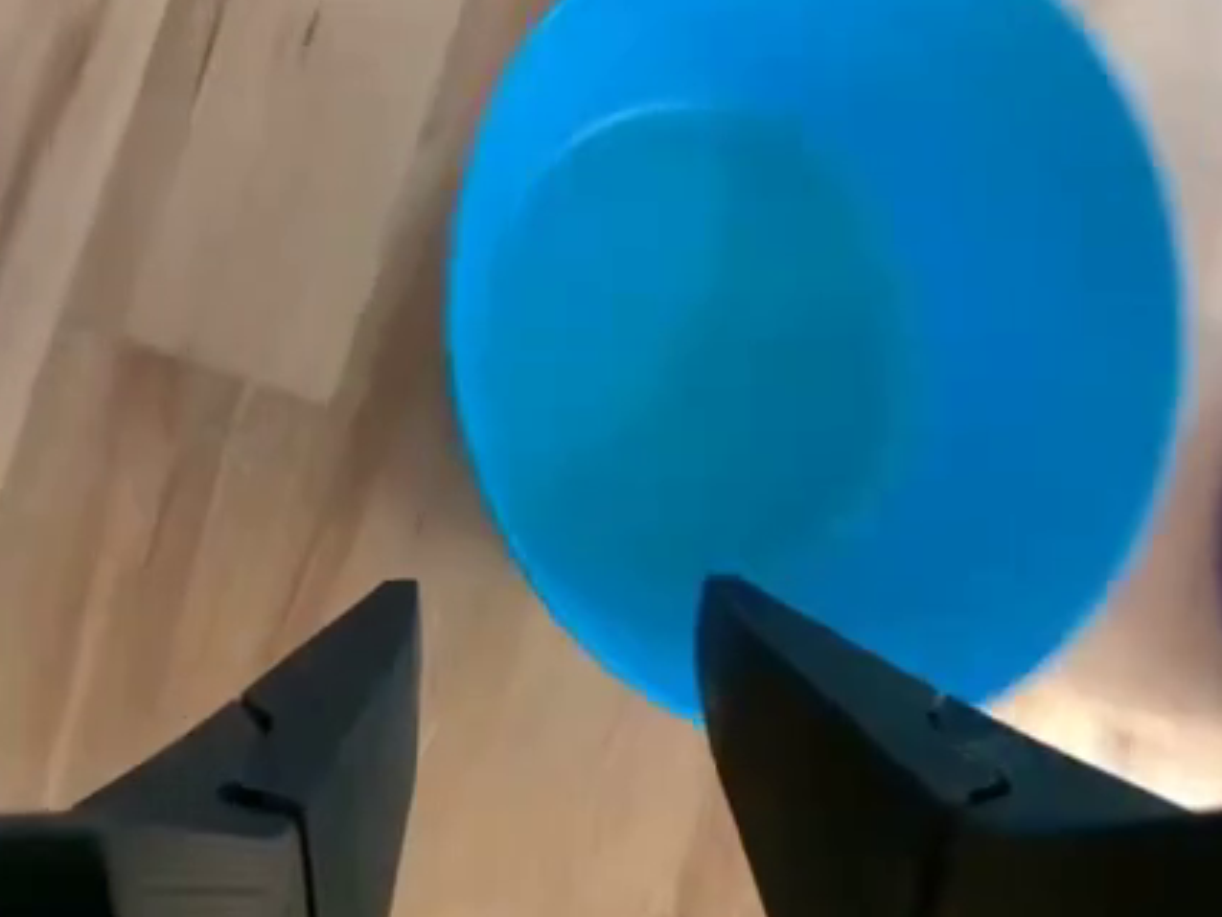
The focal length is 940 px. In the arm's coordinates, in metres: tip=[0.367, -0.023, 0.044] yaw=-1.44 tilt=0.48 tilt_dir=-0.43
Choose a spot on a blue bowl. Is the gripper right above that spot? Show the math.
Blue bowl: pixel (823, 314)
Going straight down, the gripper lands at: (556, 613)
Offset right in the picture ≈ 0.068 m
Offset up in the picture ≈ 0.049 m
Picture right, in the arm's axes = (cos(yaw), sin(yaw)) = (cos(-1.44), sin(-1.44)) = (0.130, -0.991)
Picture up, in the arm's axes = (-sin(yaw), cos(yaw)) = (0.991, 0.130)
Move = offset right × picture right + offset up × picture up = 0.068 × (0.130, -0.991) + 0.049 × (0.991, 0.130) = (0.057, -0.061) m
Target = tip + move = (0.367, -0.023) + (0.057, -0.061) = (0.424, -0.084) m
Distance to move = √(0.057² + (-0.061)²) = 0.083 m
Lined up (within 0.02 m)? 0.083 ≥ 0.02, so no
